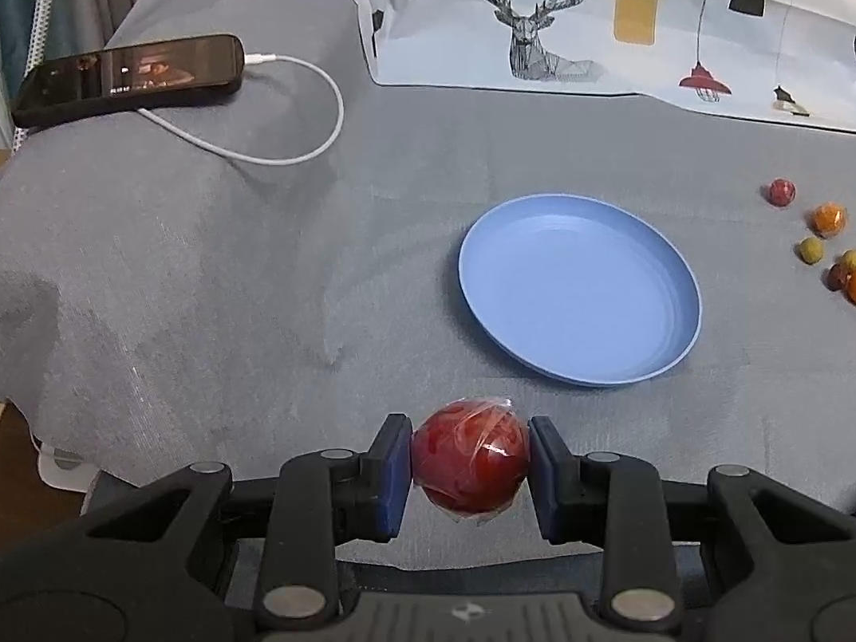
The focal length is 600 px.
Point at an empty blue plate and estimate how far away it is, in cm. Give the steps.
Pixel: (580, 305)
Edges: (465, 234), (691, 347)
Apparent size = √((691 - 465)² + (347 - 234)²) = 253 px
Physical size ≈ 19.9 cm
Depth = focal length × physical size / apparent size = 600 × 19.9 / 253 = 47.2 cm
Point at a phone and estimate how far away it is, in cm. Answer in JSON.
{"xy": [132, 77], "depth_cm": 32.4}
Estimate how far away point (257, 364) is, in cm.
32.0
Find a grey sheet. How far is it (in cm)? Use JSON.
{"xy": [251, 273], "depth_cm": 33.6}
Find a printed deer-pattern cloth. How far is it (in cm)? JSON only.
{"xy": [650, 17], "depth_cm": 73.7}
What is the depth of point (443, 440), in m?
0.134
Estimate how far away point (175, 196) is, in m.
0.297
